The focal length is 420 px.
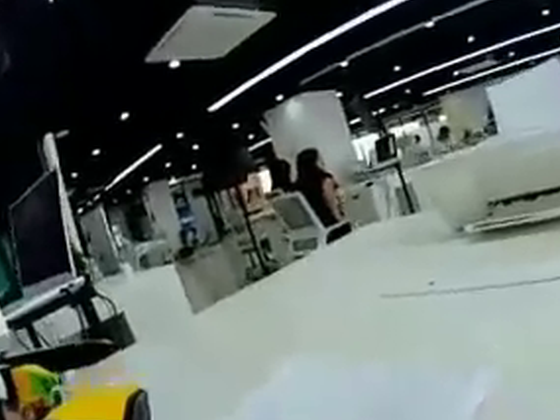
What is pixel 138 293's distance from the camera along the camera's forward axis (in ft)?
6.97

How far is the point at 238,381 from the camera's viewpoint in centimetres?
42.1

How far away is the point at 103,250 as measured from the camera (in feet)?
12.09

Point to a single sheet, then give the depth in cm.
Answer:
[502,273], 44.7 cm

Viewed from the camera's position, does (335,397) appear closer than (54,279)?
Yes

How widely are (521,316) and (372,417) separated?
17.1 centimetres

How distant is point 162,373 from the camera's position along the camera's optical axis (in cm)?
52.4

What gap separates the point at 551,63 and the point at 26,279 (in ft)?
4.66

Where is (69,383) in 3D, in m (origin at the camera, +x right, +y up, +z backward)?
(-0.370, -0.282, -0.591)

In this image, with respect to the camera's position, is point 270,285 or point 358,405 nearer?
point 358,405

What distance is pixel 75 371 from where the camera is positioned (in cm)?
65.3

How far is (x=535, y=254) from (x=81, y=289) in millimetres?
836

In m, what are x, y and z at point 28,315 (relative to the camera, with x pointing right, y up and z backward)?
(-0.515, -0.201, -0.700)

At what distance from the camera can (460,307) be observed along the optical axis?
0.41 metres

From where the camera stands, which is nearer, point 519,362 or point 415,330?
point 519,362

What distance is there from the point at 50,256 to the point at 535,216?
974 millimetres

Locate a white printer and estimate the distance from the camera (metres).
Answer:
(543, 175), 0.628 metres

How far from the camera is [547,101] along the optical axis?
2.589 ft

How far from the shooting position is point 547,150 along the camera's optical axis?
1.935 ft
